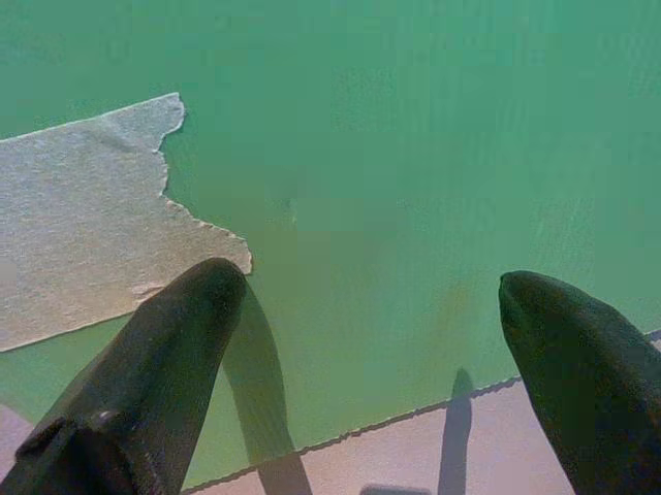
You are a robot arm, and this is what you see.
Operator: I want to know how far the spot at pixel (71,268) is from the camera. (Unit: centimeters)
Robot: 10.0 cm
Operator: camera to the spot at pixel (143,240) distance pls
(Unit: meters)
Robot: 0.101 m
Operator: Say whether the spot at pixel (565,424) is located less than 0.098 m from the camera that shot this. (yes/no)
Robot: yes
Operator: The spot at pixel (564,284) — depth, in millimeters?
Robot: 89 mm
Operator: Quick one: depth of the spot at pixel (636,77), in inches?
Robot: 4.5 in
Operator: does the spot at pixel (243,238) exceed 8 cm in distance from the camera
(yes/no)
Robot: yes
